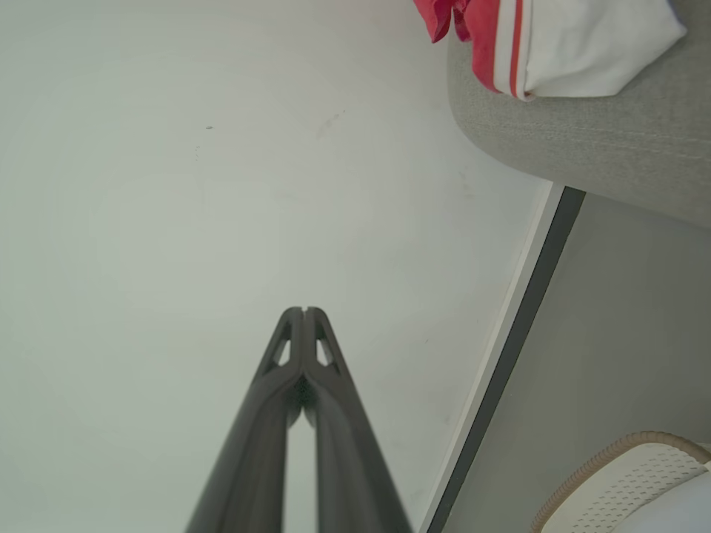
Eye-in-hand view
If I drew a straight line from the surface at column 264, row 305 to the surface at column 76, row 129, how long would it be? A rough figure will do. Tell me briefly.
Around 38 cm.

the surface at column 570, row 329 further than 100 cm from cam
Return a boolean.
False

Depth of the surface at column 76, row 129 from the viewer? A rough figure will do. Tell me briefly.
46 cm, roughly.

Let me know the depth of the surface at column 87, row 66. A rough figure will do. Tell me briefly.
I'd say 44 cm.

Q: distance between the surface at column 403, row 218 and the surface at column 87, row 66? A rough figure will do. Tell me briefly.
approx 49 cm

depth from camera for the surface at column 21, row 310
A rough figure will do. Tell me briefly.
Its depth is about 53 cm.

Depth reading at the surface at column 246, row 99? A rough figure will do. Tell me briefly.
49 cm, roughly.

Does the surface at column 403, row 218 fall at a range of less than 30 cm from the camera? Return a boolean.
False

